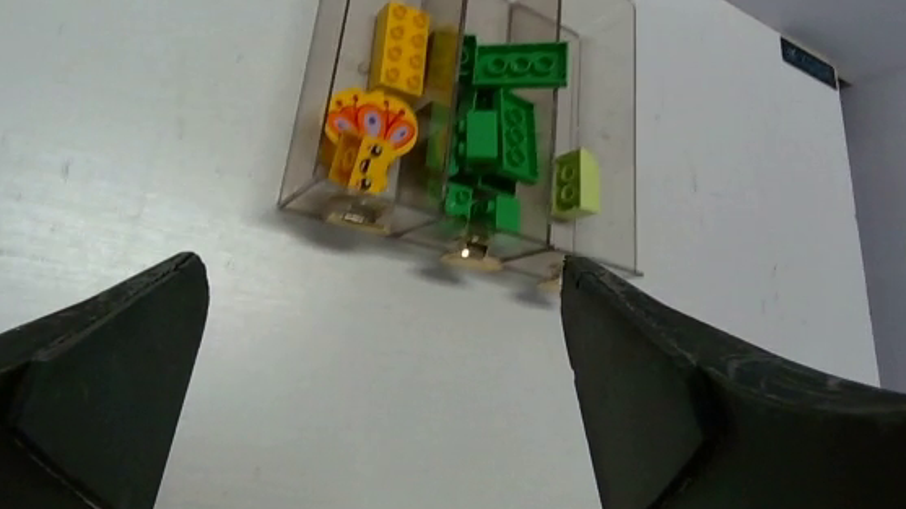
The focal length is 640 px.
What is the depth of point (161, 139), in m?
0.36
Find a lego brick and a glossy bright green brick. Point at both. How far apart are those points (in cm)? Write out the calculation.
Lego brick: at (516, 65), depth: about 44.2 cm
Glossy bright green brick: at (519, 166), depth: about 42.3 cm
Difference in the image plane: about 7.1 cm
Depth difference = 44.2 - 42.3 = 1.9 cm
Total distance = sqrt(difference in the image plane^2 + depth difference^2) = sqrt(7.1^2 + 1.9^2) = 7.3 cm
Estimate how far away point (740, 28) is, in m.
0.69
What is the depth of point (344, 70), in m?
0.43
